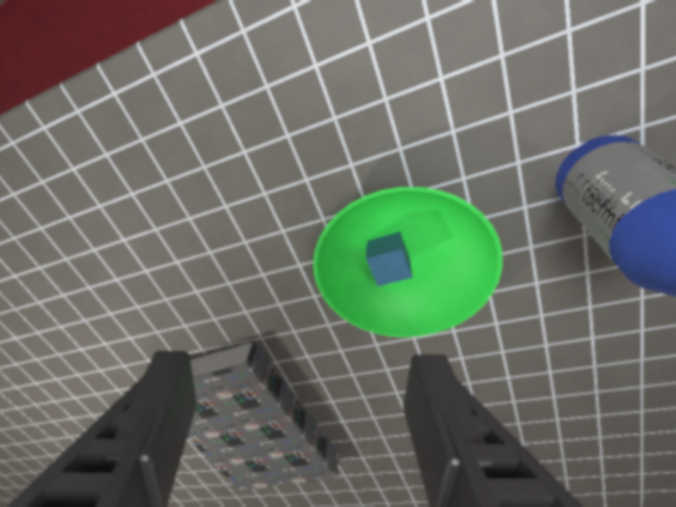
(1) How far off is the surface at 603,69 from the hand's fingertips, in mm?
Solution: Around 293 mm, I'd say.
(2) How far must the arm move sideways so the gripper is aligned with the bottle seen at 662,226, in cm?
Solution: Something like 17.8 cm right.
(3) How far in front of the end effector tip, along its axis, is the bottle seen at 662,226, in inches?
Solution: 4.7 in forward.
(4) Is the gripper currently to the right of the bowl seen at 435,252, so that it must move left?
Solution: nope
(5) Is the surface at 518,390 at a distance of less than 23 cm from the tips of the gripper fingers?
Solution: nope
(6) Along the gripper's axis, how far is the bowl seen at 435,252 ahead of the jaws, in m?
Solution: 0.239 m more.
